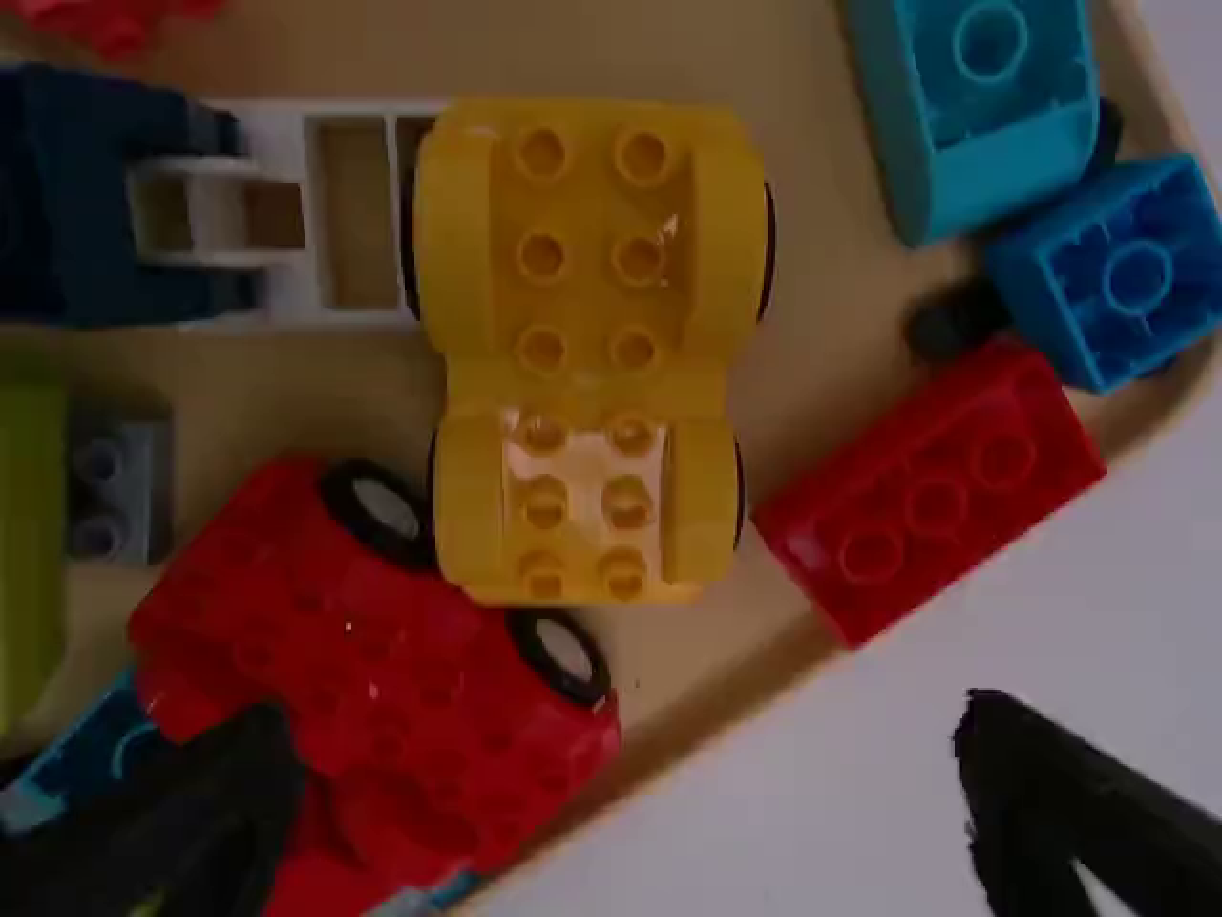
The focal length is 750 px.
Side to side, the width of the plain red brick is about 38 millimeters.
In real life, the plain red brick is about 65 millimeters long.
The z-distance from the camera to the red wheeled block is 147 millimeters.
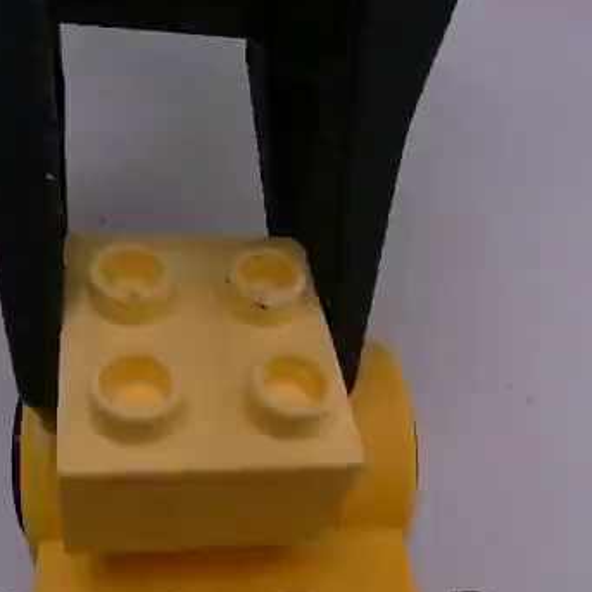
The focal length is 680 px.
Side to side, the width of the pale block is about 33 millimeters.
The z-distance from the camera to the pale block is 78 millimeters.
